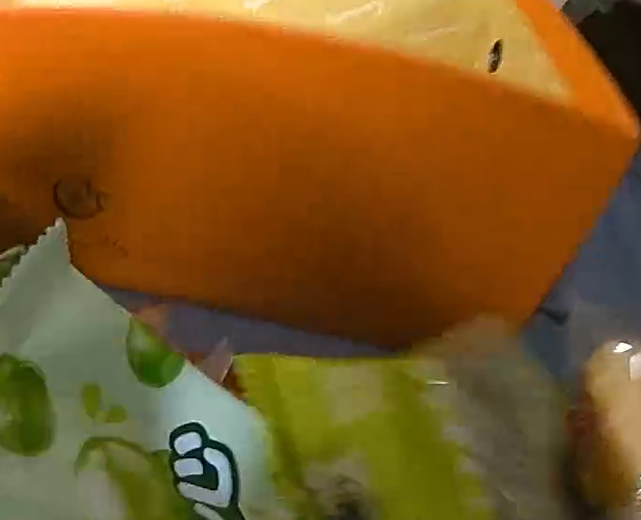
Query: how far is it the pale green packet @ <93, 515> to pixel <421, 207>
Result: 0.127 metres.
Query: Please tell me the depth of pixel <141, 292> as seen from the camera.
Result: 0.219 metres.
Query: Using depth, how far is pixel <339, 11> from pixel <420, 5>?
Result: 0.050 metres.
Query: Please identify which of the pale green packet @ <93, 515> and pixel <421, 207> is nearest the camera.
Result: The pale green packet @ <93, 515>.
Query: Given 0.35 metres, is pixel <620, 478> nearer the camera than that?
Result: Yep.
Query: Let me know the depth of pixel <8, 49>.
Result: 0.142 metres.
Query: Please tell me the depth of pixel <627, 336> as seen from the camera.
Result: 0.261 metres.
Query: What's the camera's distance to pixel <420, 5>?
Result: 0.324 metres.
